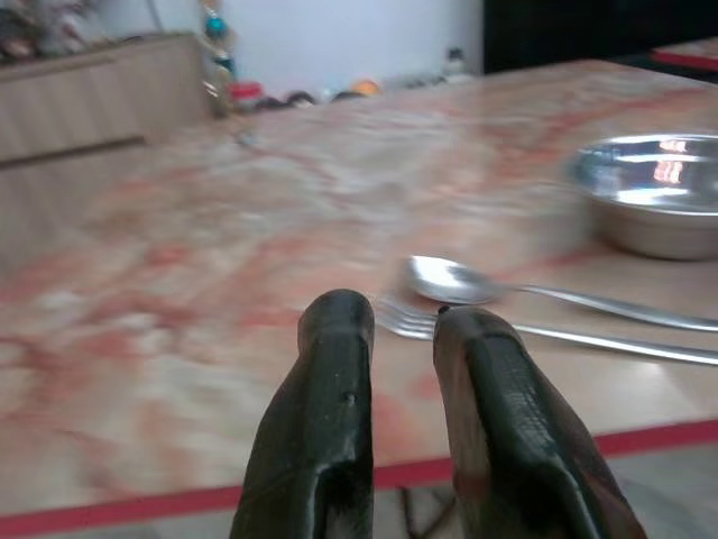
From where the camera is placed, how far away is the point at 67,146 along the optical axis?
95.9 cm

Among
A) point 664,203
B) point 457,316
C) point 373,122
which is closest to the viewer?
point 457,316

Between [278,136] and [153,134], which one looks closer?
[278,136]

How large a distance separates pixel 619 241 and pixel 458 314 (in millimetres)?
262

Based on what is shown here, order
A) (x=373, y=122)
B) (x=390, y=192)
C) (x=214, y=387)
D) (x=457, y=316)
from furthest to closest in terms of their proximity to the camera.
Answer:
(x=373, y=122) → (x=390, y=192) → (x=214, y=387) → (x=457, y=316)

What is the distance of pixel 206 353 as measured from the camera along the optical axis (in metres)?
0.289

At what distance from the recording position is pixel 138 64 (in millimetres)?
967

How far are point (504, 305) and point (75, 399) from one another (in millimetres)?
270

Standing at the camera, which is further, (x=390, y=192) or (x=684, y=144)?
(x=390, y=192)

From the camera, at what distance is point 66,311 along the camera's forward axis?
1.192ft

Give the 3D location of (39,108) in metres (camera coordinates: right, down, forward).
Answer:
(-0.660, -0.318, 0.915)

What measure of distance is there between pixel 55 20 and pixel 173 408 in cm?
125.8

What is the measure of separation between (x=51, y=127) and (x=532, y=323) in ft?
3.472

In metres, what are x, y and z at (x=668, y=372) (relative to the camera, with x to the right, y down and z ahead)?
(0.152, 0.054, 0.220)

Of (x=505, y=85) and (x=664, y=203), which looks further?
(x=505, y=85)

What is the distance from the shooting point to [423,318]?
0.895 ft

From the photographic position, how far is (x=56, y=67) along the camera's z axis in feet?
2.883

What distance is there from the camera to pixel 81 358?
0.305 m

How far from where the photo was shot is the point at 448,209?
416 millimetres

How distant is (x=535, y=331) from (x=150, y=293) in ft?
0.967

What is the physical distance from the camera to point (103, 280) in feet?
1.316

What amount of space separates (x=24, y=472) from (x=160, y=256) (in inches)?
8.96

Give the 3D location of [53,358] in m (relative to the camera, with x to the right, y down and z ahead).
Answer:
(-0.215, 0.066, 0.311)
